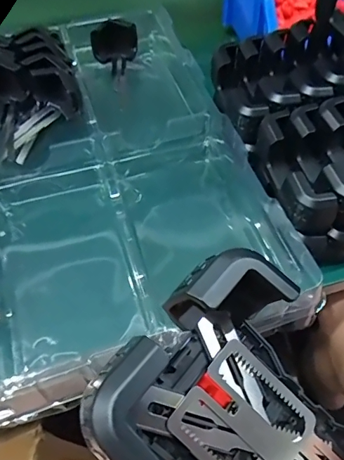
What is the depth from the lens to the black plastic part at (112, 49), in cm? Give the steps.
Opposite edges: (114, 19), (114, 76)
Physical size across the view ≈ 5.7 cm
Size in the image = 76 - 19 = 57 px
Focal length ≈ 420 px
Distance = focal length * physical size / size in the image = 420 * 5.7 / 57 = 42.0 cm
